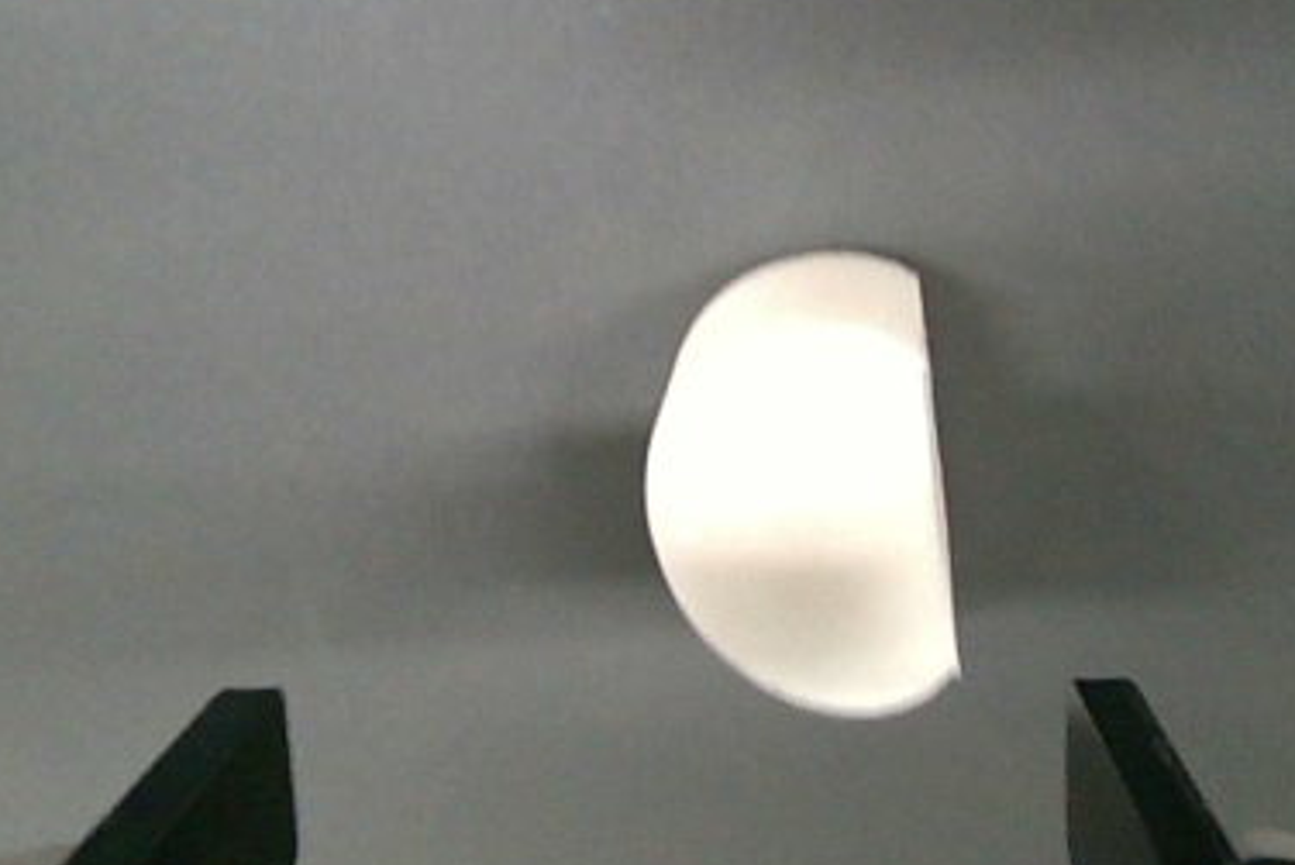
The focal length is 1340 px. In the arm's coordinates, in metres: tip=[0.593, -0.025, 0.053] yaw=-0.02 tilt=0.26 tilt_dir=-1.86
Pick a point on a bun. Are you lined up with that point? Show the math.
Bun: at (807, 487)
Spot straight below the gripper: (712, 617)
Error right in the picture ~ 0.015 m
Error up in the picture ~ 0.019 m
Picture right, in the arm's axes = (cos(yaw), sin(yaw)) = (cos(-0.02), sin(-0.02)) = (1.000, -0.020)
Picture up, in the arm's axes = (-sin(yaw), cos(yaw)) = (0.020, 1.000)
Move = error right * picture right + error up * picture up = 0.015 * (1.000, -0.020) + 0.019 * (0.020, 1.000) = (0.015, 0.019) m
Target = tip + move = (0.593, -0.025) + (0.015, 0.019) = (0.608, -0.006) m
Distance to move = sqrt(0.015**2 + 0.019**2) = 0.024 m
Lined up (within 0.02 m)? 0.024 >= 0.02, so no
